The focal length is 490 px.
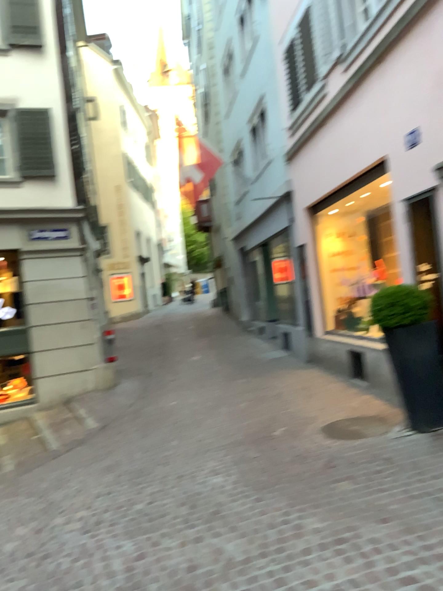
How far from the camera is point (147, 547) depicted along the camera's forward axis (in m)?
3.29

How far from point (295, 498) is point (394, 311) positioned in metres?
1.94

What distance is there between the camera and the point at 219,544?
10.2 ft

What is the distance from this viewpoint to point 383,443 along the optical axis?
4.39 meters

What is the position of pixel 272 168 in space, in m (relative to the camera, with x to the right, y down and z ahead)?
(0.44, -1.02, 4.18)

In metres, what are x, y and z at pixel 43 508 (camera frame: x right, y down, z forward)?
(-1.58, 1.95, 4.42)

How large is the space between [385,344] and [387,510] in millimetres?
1829

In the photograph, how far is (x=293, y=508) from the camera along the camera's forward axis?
3.40 metres

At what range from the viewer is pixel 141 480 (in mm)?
4547

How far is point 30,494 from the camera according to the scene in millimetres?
4848

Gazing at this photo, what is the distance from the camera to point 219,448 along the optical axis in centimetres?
495

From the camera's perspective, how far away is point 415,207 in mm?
4539

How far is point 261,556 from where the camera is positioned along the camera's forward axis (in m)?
2.88

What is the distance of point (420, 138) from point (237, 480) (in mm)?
3267

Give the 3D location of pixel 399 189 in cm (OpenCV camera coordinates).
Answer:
(164, -91, 453)
